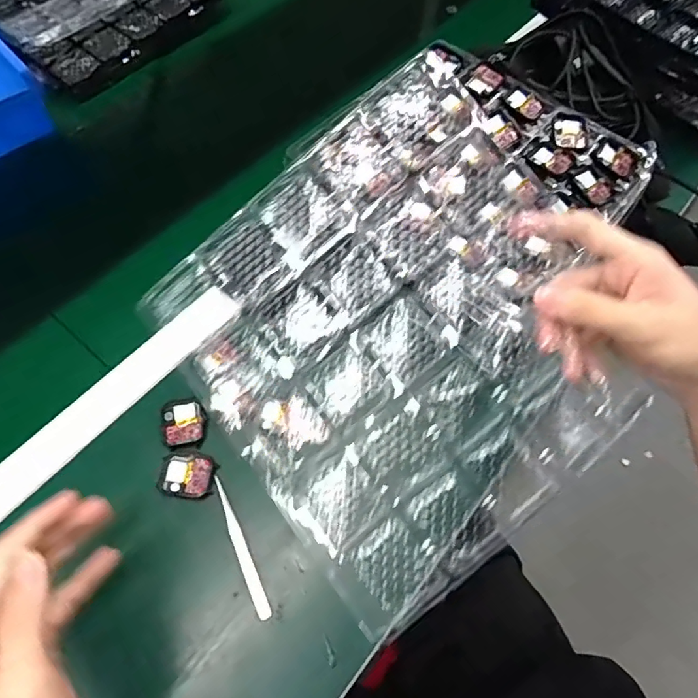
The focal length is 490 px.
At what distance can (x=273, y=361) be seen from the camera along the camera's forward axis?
34.5 cm

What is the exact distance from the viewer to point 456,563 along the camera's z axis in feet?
1.047

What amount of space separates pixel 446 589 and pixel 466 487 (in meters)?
0.064

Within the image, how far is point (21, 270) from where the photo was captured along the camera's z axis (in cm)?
81.3

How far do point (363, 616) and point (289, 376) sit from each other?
0.161m

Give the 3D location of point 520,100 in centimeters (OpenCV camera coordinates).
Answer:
(18.3, -26.4, 52.2)

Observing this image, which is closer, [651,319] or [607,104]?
[651,319]

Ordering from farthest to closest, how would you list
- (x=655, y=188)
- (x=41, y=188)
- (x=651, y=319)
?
(x=41, y=188)
(x=655, y=188)
(x=651, y=319)

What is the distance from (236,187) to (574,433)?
49.2cm

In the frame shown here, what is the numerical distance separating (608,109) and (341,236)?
1.407 ft

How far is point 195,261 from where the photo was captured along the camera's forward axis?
1.153 ft

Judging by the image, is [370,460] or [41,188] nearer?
[370,460]

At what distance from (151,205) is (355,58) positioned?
0.682 m

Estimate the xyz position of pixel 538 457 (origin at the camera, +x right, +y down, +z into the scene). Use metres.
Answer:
(0.127, 0.073, 0.327)

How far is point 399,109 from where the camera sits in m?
0.330

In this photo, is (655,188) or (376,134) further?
(655,188)

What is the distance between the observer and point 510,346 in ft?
1.069

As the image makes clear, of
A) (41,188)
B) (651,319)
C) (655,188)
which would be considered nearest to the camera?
(651,319)

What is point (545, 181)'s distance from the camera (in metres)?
0.489

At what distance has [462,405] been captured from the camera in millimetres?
325

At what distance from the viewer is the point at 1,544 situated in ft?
0.946

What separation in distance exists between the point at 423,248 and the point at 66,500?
11.43 inches

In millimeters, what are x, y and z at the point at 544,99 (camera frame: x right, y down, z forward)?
(213, -272, 535)
